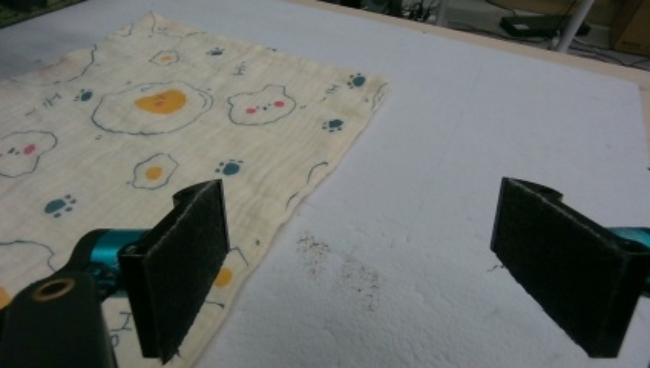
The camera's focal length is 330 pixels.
pixel (155, 266)/pixel (256, 135) closer to camera - Pixel (155, 266).
pixel (65, 177) distance from viewpoint - 8 inches.
pixel (618, 319) / pixel (65, 177) distance - 10 inches.
